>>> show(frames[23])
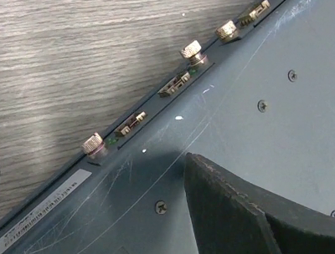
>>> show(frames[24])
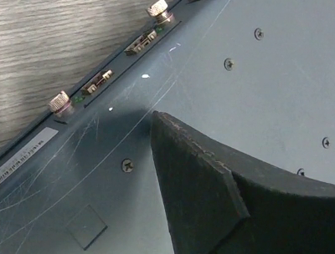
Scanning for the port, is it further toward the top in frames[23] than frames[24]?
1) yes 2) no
2
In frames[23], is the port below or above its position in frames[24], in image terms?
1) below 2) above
1
